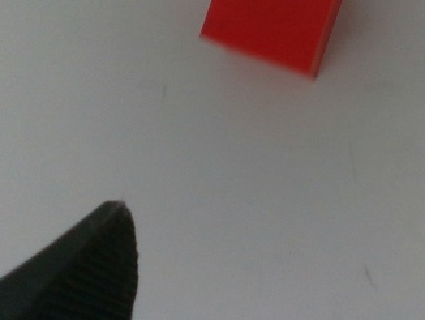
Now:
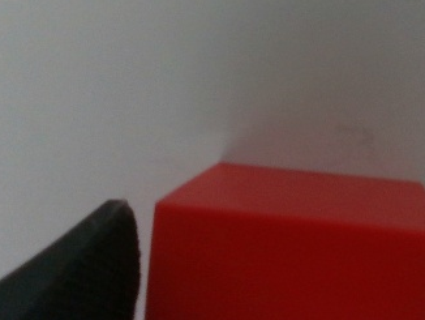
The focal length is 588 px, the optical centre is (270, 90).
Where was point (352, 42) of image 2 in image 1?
out of view
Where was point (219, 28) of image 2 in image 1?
out of view
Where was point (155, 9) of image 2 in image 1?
out of view
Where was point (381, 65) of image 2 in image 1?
out of view
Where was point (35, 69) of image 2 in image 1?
out of view
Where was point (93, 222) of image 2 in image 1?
on the gripper
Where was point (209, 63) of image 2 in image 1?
out of view
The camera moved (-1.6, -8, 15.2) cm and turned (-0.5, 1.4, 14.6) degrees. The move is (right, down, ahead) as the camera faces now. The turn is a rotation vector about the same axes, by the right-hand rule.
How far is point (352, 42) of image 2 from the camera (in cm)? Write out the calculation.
Match in image 1: out of view, so can't triangulate
Estimated depth ≈ 15.0 cm
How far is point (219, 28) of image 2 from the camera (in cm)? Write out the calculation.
Match in image 1: out of view, so can't triangulate
Estimated depth ≈ 15.3 cm
